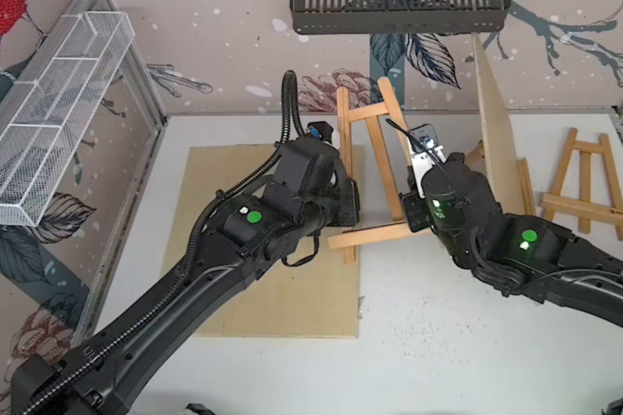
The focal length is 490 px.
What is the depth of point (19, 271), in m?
0.802
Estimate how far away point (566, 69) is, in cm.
119.1
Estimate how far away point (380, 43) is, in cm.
112.6
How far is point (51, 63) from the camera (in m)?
0.816
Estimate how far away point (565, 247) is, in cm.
51.3
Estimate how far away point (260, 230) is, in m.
0.517
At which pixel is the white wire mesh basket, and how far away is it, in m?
(10, 188), 0.706 m
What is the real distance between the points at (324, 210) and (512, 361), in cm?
47.6
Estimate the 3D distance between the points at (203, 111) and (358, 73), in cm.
41.1
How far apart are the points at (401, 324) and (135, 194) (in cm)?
68.9
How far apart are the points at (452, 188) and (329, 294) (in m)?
0.478
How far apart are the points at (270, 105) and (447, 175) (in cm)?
80.5
